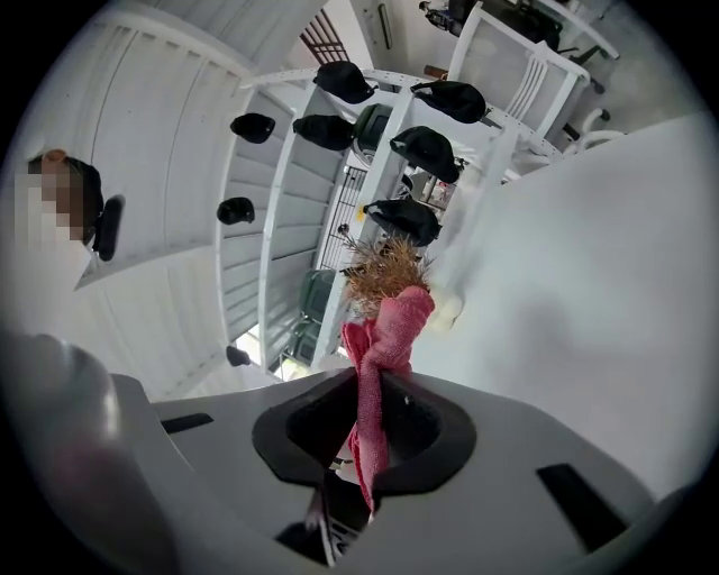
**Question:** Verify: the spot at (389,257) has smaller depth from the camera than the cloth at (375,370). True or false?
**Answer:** False

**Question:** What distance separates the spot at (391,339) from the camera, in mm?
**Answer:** Maybe 101mm.

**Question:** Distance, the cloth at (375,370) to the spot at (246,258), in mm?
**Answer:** Straight line: 1423mm.

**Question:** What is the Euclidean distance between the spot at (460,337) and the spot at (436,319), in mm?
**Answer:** It comes to 61mm.

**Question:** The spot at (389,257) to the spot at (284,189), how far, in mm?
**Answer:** Around 729mm, point to point.

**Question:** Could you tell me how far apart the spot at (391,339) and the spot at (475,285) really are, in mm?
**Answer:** About 302mm apart.

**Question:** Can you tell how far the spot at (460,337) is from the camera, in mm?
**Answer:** Close to 292mm.

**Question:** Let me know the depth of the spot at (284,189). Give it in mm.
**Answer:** Close to 703mm.

